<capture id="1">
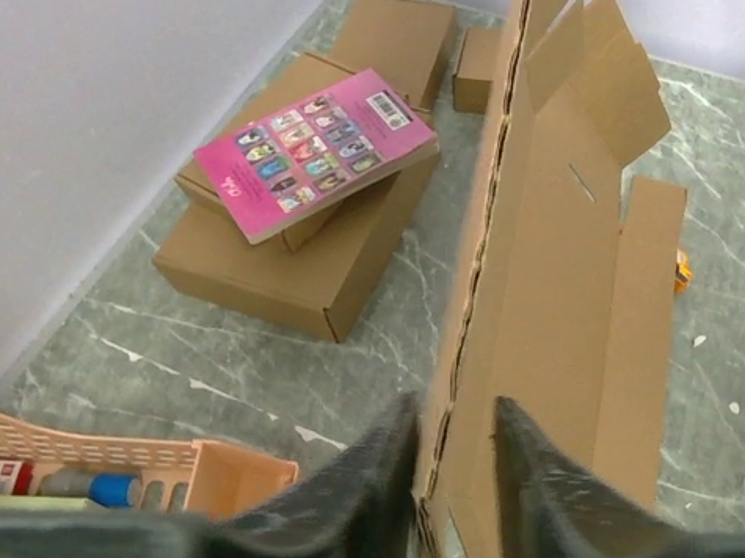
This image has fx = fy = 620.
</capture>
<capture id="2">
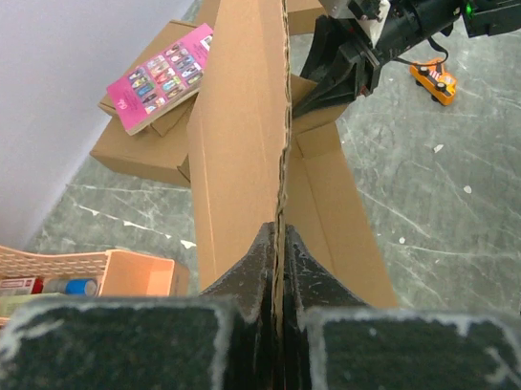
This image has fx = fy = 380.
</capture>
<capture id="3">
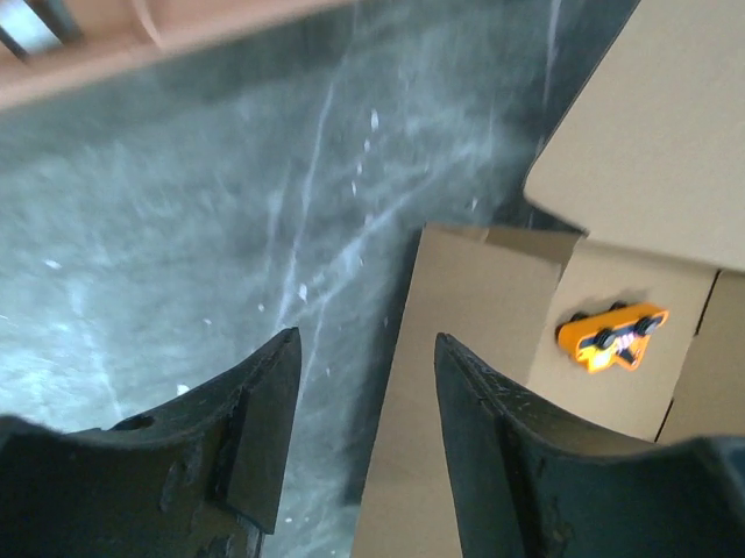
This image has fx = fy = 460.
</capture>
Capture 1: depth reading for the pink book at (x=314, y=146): 57.5cm.
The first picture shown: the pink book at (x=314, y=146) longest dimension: 20.1cm.
